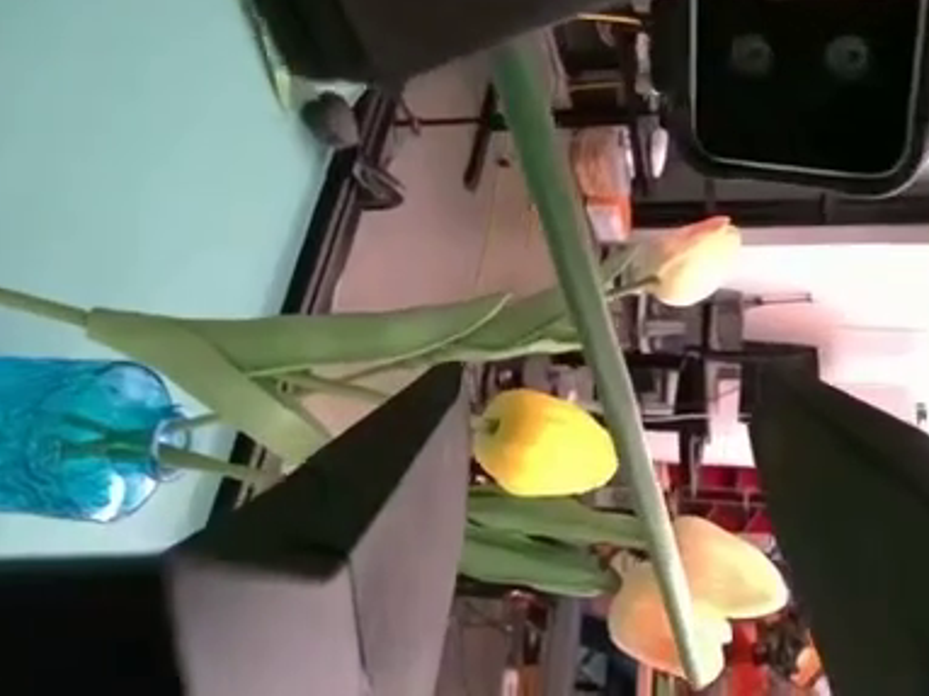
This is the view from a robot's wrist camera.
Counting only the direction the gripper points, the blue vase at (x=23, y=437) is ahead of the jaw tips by 0.15 m.
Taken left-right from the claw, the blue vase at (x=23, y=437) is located 0.21 m to the left.
